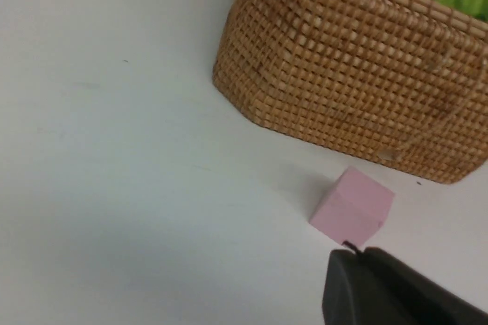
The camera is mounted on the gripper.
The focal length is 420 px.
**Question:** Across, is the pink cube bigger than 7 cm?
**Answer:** No

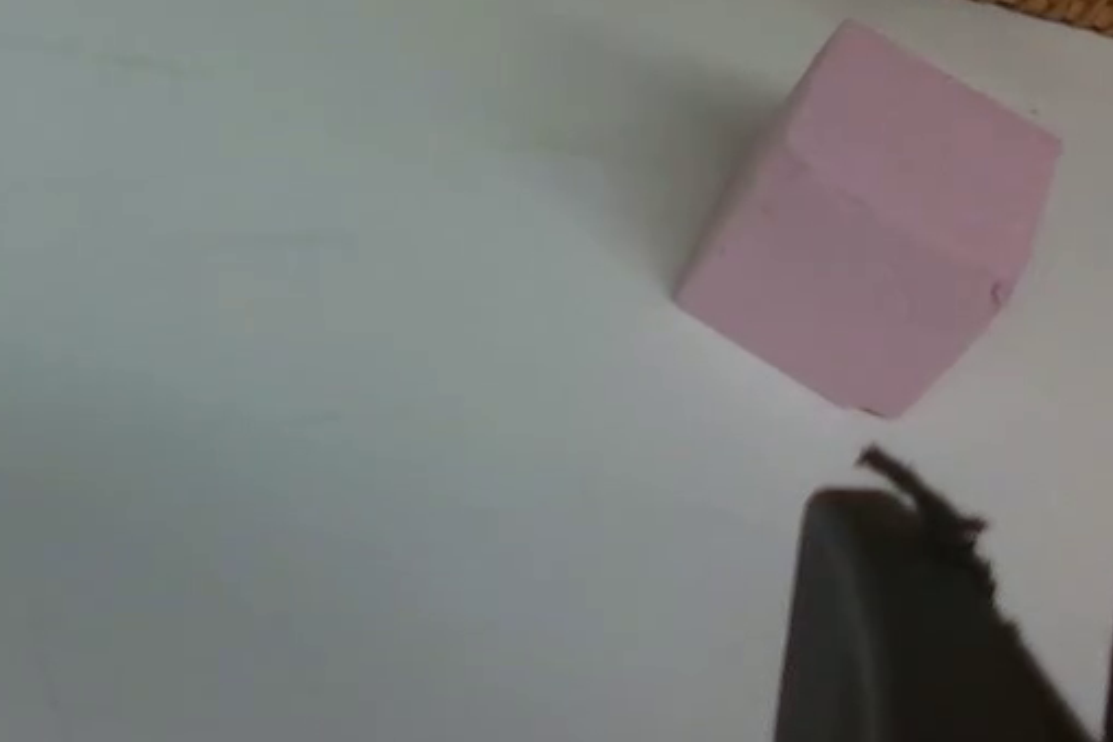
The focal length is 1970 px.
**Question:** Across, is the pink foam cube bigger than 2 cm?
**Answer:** Yes

